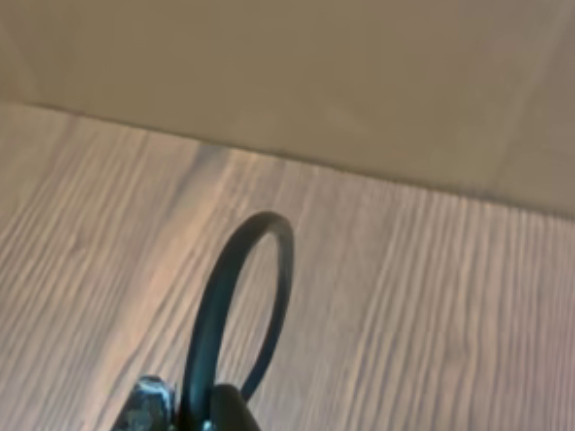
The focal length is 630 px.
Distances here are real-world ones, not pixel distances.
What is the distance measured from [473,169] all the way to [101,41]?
0.28 m

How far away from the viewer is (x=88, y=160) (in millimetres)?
516

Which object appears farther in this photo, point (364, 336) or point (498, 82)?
point (364, 336)

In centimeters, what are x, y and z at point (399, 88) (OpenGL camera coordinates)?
(6.9, 8.0, -40.4)

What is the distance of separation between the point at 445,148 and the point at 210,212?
178mm

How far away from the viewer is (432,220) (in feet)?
1.57

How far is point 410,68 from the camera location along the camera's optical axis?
387 mm

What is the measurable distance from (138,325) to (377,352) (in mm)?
166

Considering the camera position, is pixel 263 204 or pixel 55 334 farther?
pixel 263 204

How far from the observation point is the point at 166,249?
1.556 feet

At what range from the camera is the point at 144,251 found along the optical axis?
0.47 metres

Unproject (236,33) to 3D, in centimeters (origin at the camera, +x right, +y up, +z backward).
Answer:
(-3.3, 11.6, -39.5)

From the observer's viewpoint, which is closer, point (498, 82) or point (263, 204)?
point (498, 82)

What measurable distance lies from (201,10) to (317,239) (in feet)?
0.61

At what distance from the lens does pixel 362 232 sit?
0.48 m

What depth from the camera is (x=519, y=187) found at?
18.27 inches

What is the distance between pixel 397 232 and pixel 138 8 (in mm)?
241

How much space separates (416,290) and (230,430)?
39.0cm

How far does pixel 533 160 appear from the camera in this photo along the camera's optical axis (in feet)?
1.42

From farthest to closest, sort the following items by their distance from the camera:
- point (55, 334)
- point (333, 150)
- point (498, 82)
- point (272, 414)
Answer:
1. point (333, 150)
2. point (55, 334)
3. point (272, 414)
4. point (498, 82)

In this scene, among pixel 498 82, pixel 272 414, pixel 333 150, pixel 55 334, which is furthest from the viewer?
pixel 333 150

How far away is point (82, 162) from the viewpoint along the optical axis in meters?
0.52

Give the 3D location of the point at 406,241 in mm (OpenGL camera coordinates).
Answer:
(84, -18, -471)
